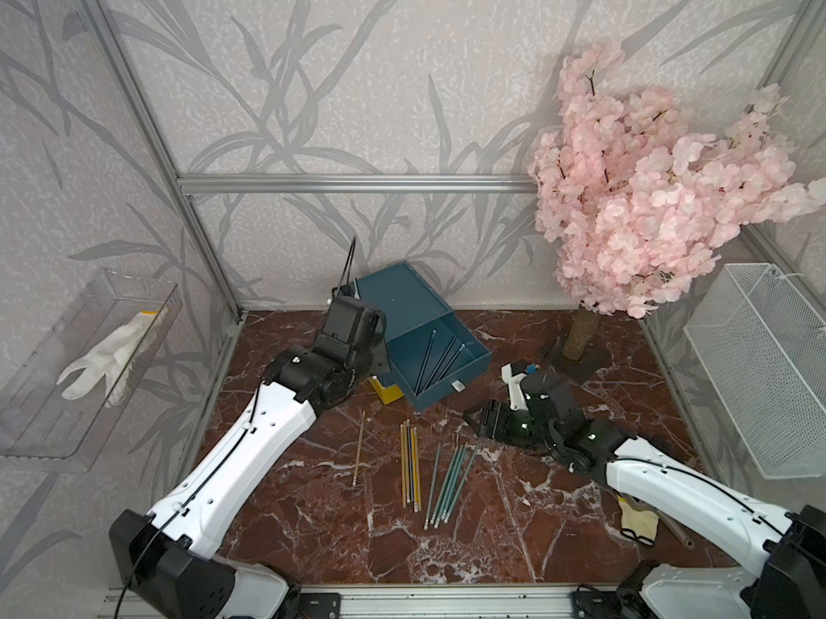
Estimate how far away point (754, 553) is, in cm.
43.1
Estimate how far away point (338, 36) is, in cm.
77.0
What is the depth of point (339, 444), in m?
0.97
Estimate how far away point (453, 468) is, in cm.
92.4
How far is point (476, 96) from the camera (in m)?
0.85
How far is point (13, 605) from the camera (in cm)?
60.1
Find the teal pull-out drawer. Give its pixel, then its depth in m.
(432, 359), 0.925 m
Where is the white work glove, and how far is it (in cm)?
(113, 359), 64.8 cm
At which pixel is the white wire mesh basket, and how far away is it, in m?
(804, 412), 0.622 m
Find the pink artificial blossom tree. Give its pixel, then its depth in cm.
(636, 201), 62.2 cm
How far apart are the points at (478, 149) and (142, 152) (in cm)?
68.9
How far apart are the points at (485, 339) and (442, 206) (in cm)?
36.6
